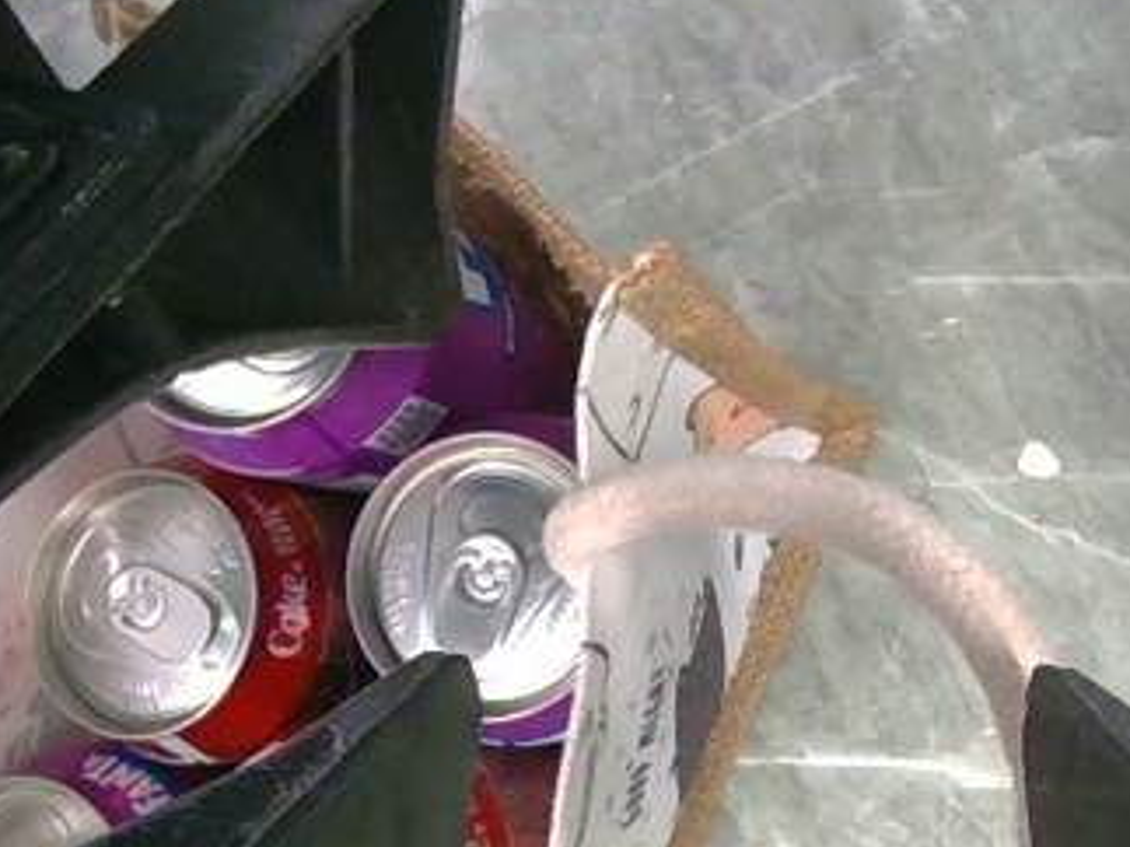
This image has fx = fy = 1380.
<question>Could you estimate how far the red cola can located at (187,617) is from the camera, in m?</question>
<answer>0.268 metres</answer>
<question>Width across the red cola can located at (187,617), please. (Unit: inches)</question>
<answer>2.5 inches</answer>
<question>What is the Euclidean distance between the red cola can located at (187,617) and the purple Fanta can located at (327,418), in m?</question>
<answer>0.057 metres</answer>
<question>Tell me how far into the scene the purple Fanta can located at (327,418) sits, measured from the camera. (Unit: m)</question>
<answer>0.244 metres</answer>
